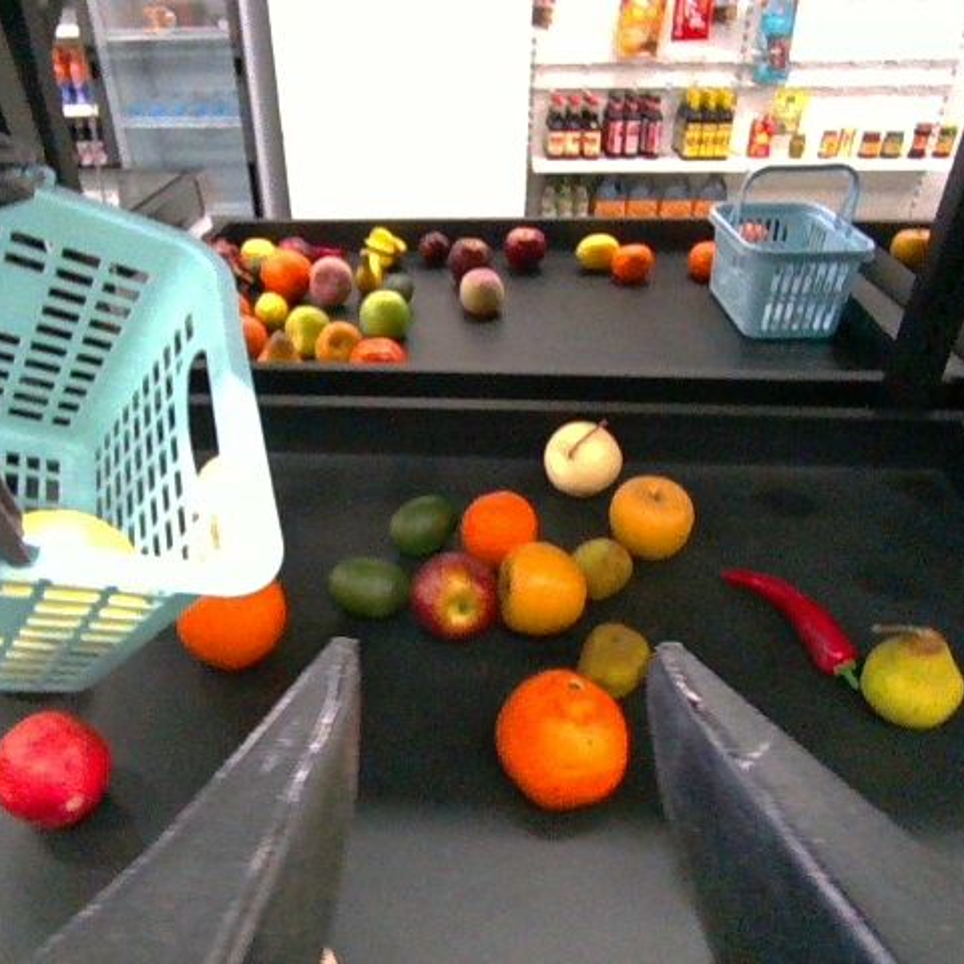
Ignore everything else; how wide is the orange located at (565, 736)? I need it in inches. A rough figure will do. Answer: 4 inches
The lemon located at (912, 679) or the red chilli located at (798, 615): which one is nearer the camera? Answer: The lemon
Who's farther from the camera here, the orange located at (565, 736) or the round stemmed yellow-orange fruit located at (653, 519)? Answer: The round stemmed yellow-orange fruit
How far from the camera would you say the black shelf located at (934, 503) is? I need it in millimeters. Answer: 938 millimeters
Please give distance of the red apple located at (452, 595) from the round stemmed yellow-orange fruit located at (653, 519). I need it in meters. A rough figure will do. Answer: 0.25 meters
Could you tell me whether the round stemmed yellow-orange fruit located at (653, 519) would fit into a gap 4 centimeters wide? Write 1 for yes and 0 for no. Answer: 0
